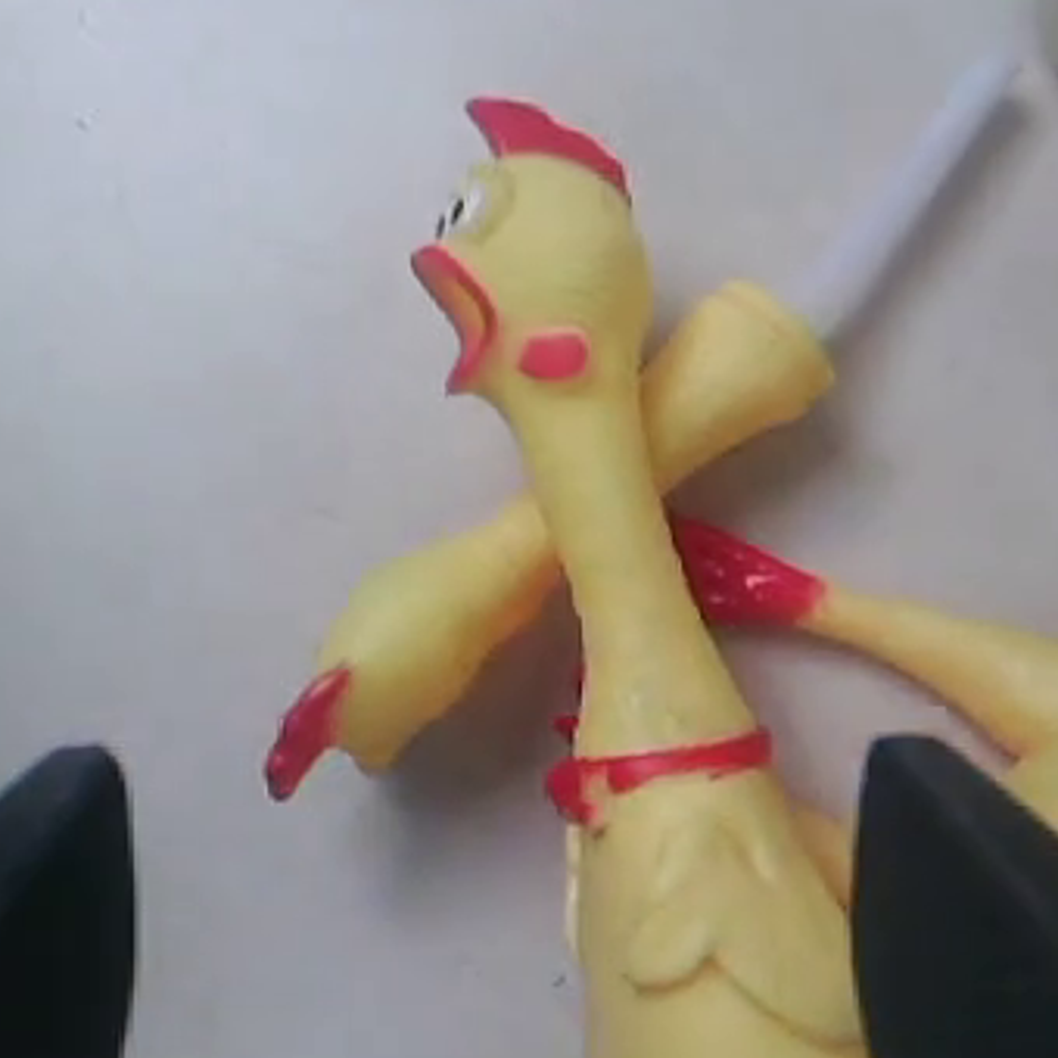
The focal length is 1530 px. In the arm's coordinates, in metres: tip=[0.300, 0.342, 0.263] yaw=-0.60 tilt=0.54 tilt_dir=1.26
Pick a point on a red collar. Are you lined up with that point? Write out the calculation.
Red collar: at (577, 779)
Where the gripper would land: (645, 762)
Error right in the picture ≈ -0.015 m
Error up in the picture ≈ -0.004 m
Picture right, in the arm's axes = (cos(yaw), sin(yaw)) = (cos(-0.60), sin(-0.60)) = (0.825, -0.565)
Picture up, in the arm's axes = (-sin(yaw), cos(yaw)) = (0.565, 0.825)
Move = error right × picture right + error up × picture up = -0.015 × (0.825, -0.565) + (-0.004) × (0.565, 0.825) = (-0.015, 0.005) m
New position = tip + move = (0.300, 0.342) + (-0.015, 0.005) = (0.285, 0.347) m
Length of the move = √((-0.015)² + 0.005²) = 0.016 m
Lined up (within 0.02 m)? 0.016 < 0.02, so yes
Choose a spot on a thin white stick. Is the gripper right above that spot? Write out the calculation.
Thin white stick: at (832, 290)
Where the gripper would land: (645, 762)
Error right in the picture ≈ 0.046 m
Error up in the picture ≈ 0.121 m
Picture right, in the arm's axes = (cos(yaw), sin(yaw)) = (cos(-0.60), sin(-0.60)) = (0.825, -0.565)
Picture up, in the arm's axes = (-sin(yaw), cos(yaw)) = (0.565, 0.825)
Move = error right × picture right + error up × picture up = 0.046 × (0.825, -0.565) + 0.121 × (0.565, 0.825) = (0.106, 0.074) m
New position = tip + move = (0.300, 0.342) + (0.106, 0.074) = (0.406, 0.416) m
Length of the move = √(0.106² + 0.074²) = 0.129 m
Lined up (within 0.02 m)? 0.129 ≥ 0.02, so no
